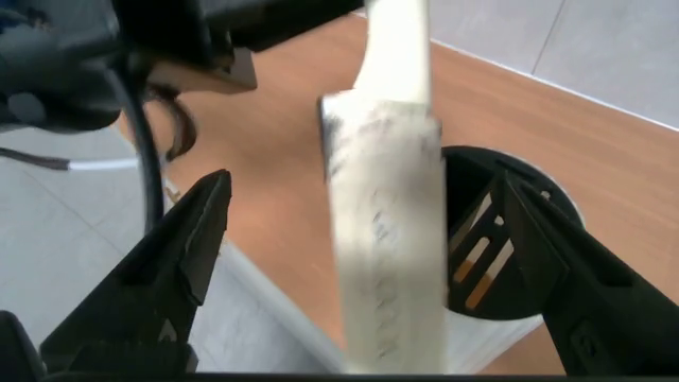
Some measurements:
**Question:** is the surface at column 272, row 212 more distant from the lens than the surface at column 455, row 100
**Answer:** No

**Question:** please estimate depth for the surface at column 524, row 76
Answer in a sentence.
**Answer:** The camera's distance to the surface at column 524, row 76 comes out to 25.5 inches.

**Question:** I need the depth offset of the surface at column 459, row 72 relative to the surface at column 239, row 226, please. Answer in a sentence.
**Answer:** The difference in camera distance, the surface at column 459, row 72 minus the surface at column 239, row 226, is 7.3 inches.

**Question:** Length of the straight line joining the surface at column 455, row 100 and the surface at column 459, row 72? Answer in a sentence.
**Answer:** Measured in 3D, the distance from the surface at column 455, row 100 to the surface at column 459, row 72 is 3.7 inches.

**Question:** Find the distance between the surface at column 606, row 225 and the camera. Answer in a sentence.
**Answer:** The distance between the lens and the surface at column 606, row 225 is 18.5 inches.

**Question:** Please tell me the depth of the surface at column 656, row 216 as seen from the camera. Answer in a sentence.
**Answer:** The estimated depth of the surface at column 656, row 216 from the camera is 18.6 inches.

